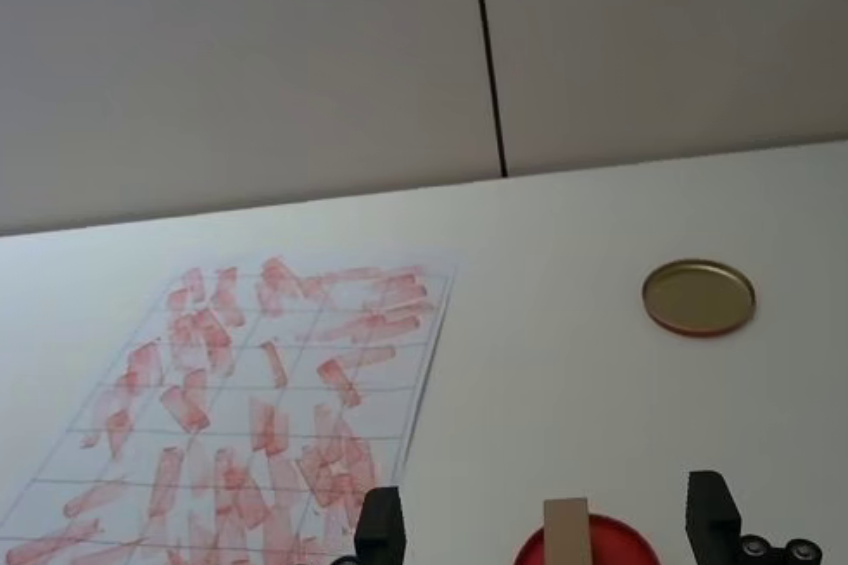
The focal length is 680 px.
1. 1.8 inches wide hole, the gold-coloured round lid near x=698, y=296 pass or not
A. No
B. Yes
A
2. What's the depth to the gold-coloured round lid near x=698, y=296?
A. 7 inches
B. 4 inches
C. 16 inches
D. 33 inches
C
